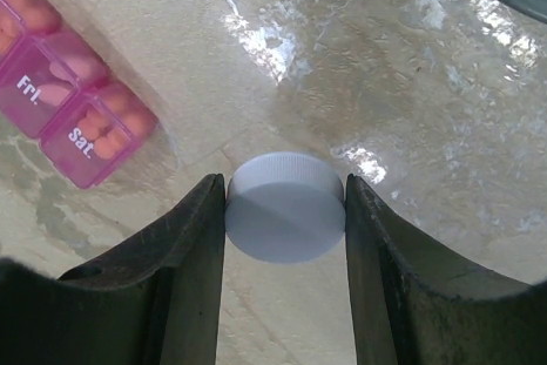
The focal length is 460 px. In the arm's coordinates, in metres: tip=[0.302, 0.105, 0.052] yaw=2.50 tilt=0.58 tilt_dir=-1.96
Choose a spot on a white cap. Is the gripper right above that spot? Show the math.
White cap: pixel (285, 196)
Spot straight below the gripper: (286, 185)
Offset right in the image ≈ 0.003 m
Offset up in the image ≈ 0.003 m
Image right, in the arm's axes = (cos(yaw), sin(yaw)) = (cos(2.50), sin(2.50)) = (-0.801, 0.598)
Image up, in the arm's axes = (-sin(yaw), cos(yaw)) = (-0.598, -0.801)
Move = offset right * image right + offset up * image up = 0.003 * (-0.801, 0.598) + 0.003 * (-0.598, -0.801) = (-0.004, -0.001) m
New position = tip + move = (0.302, 0.105) + (-0.004, -0.001) = (0.298, 0.104) m
Distance to move = sqrt((-0.004)^2 + (-0.001)^2) = 0.004 m
Lined up (within 0.02 m)? 0.004 < 0.02, so yes
